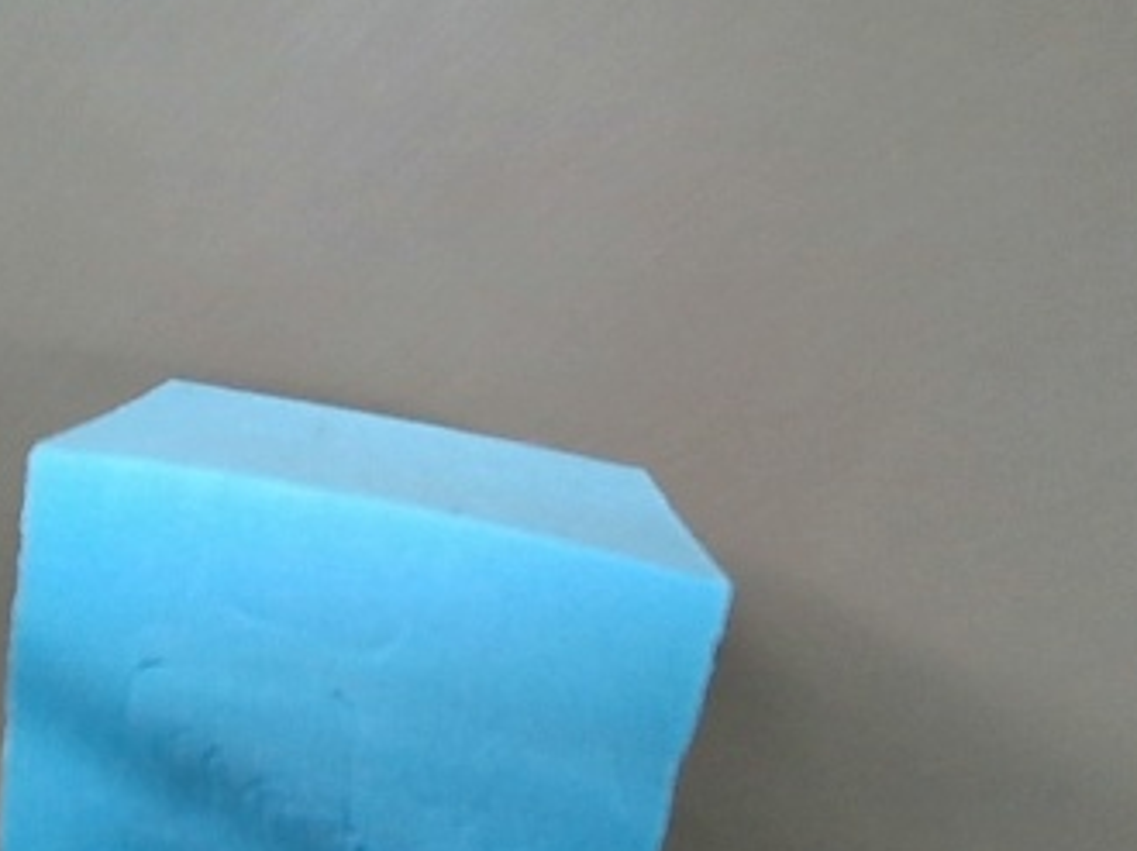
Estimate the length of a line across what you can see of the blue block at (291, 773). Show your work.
Real size: about 6.0 cm
Edges: (8, 714), (656, 849)
Apparent size = sqrt((656 - 8)^2 + (849 - 714)^2) = 662 px
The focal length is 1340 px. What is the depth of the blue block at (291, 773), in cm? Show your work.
Distance from the camera = focal length * real size / apparent size = 1340 * 6.0 / 662 = 12.1 cm
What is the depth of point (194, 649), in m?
0.119
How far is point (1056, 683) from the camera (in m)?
0.199
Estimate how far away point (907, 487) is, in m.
0.198
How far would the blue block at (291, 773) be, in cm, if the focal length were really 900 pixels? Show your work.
Distance from the camera = focal length * real size / apparent size = 900 * 6.0 / 662 = 8.2 cm
